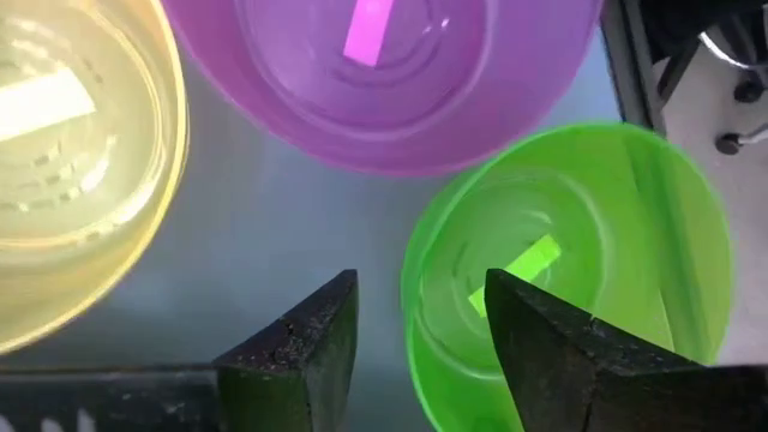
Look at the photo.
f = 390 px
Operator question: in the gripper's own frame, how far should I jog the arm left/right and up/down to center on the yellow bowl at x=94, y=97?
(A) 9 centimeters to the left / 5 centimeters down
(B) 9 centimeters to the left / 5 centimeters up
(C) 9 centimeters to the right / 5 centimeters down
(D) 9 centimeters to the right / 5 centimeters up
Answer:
(B)
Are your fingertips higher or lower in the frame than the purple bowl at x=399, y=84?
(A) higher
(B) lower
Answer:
(B)
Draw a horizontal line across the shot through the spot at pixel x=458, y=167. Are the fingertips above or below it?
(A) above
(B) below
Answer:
(B)
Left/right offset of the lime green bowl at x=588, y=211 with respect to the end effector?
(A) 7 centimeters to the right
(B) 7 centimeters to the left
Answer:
(A)
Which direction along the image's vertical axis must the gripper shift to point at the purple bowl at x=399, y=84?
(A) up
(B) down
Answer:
(A)
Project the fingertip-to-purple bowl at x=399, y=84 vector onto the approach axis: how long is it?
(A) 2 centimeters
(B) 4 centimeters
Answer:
(B)
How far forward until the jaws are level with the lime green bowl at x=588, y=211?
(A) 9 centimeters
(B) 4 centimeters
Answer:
(B)
